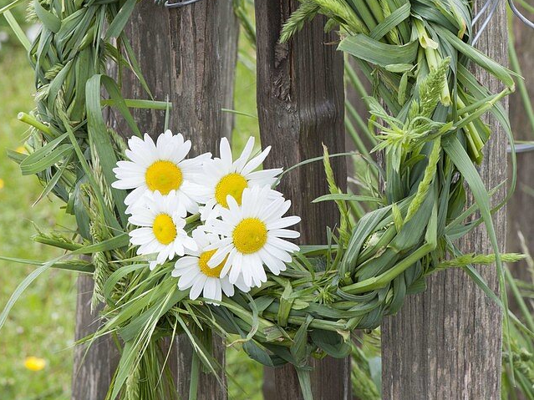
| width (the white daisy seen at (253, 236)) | 5.5 cm |
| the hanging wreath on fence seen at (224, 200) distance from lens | 86.3 cm |
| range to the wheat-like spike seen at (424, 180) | 77.9 cm |
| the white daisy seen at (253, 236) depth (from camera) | 84.7 cm |
